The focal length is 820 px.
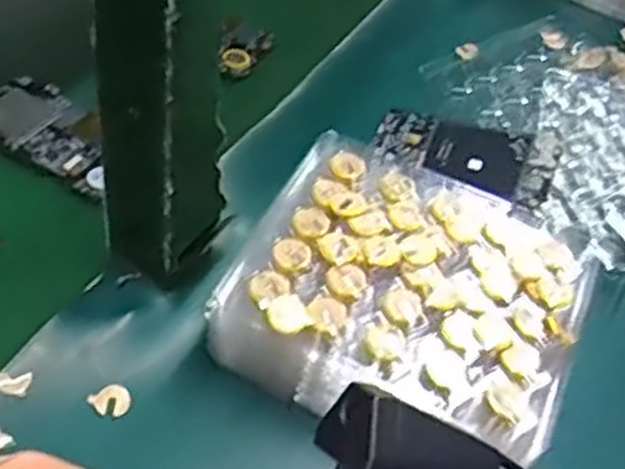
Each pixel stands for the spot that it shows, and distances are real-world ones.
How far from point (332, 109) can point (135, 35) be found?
271 millimetres

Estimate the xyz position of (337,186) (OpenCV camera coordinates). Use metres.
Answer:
(0.014, -0.027, 0.458)

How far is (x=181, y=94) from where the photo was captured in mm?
361

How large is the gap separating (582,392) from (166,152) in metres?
0.294

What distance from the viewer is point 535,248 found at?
1.503ft

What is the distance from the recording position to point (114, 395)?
0.423m

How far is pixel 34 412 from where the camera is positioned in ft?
1.352

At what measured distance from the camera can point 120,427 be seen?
42.1 cm

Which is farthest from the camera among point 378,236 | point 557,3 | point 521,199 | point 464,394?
point 557,3

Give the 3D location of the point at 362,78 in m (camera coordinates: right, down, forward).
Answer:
(0.038, -0.119, 0.624)

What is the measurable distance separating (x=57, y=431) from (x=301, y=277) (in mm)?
144

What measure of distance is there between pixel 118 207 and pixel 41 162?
0.141m

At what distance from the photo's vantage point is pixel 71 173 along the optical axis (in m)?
0.533

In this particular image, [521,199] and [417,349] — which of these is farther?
[521,199]

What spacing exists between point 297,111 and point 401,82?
9.5 centimetres

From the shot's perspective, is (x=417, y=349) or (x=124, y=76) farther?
(x=417, y=349)

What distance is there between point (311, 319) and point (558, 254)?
0.152 meters

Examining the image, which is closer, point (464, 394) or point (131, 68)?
point (131, 68)

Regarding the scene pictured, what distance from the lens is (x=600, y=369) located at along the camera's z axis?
1.673 ft

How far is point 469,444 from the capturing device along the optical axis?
1.028 feet

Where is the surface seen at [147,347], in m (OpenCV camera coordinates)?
(-0.089, 0.061, 0.447)

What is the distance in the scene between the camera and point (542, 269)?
0.443 metres

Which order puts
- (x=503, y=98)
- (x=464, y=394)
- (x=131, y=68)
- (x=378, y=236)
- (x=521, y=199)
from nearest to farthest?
1. (x=131, y=68)
2. (x=464, y=394)
3. (x=378, y=236)
4. (x=521, y=199)
5. (x=503, y=98)
